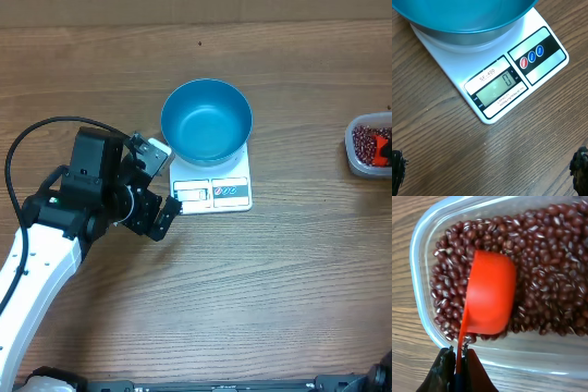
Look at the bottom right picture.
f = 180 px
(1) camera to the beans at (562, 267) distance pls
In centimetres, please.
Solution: 13.3 centimetres
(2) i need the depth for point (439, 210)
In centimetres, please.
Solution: 11.0 centimetres
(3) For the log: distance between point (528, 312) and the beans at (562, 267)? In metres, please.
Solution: 0.041 metres
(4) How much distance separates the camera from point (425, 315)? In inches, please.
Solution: 5.2 inches
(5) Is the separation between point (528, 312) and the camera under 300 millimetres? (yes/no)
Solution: yes
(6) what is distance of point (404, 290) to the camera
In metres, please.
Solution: 0.225 metres
